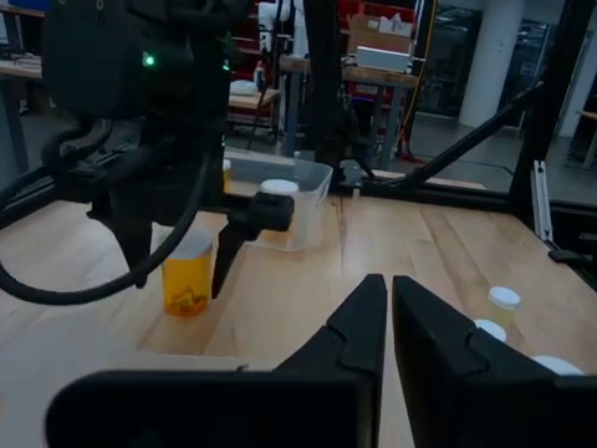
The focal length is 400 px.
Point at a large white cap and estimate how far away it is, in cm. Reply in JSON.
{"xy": [505, 298], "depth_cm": 35.9}
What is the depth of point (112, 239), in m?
0.480
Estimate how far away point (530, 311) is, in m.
0.469
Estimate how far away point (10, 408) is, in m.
0.258
